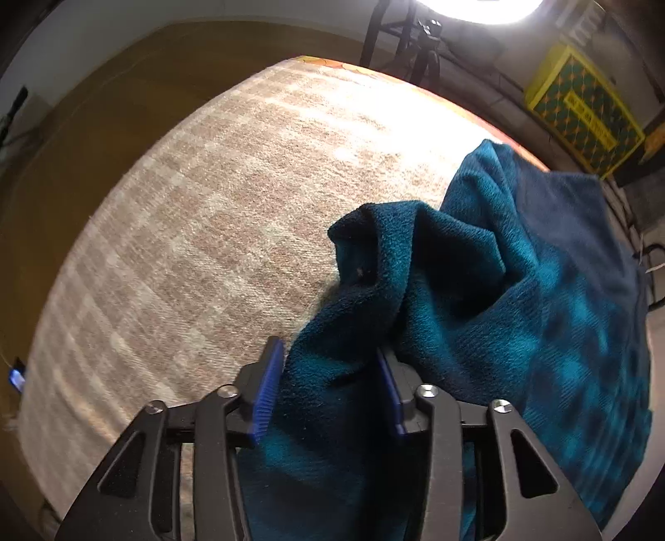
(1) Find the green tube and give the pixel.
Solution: There isn't a green tube in this view.
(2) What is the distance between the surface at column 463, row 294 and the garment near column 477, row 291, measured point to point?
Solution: About 0.3 in
